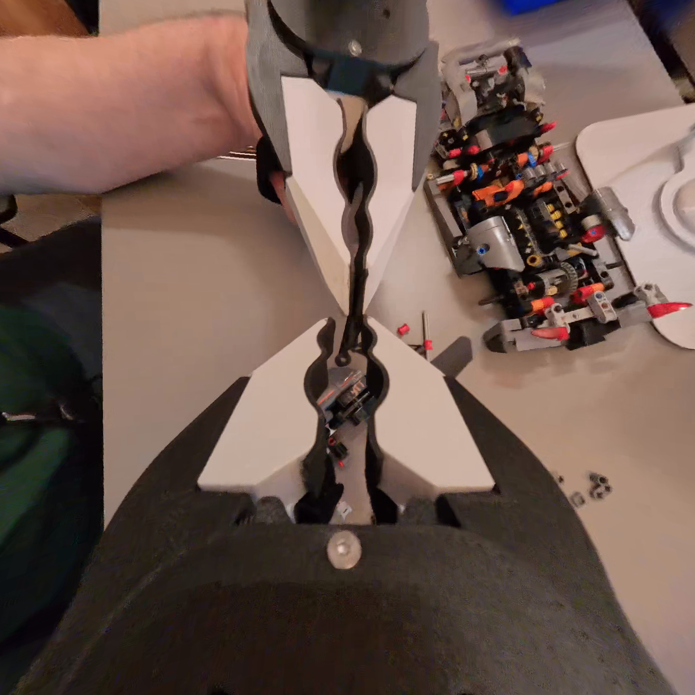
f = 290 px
1. how far away is the spot at pixel [324, 71] from the spot at pixel [312, 307]
Measure in cm. Just the number.
15.5
2. how far away is the spot at pixel [7, 302] from the spot at pixel [310, 188]
Measure in cm. Just the number.
38.8
3. how far away is the spot at pixel [59, 488] from the spot at pixel [107, 483]
Measure in cm. Just the number.
3.7
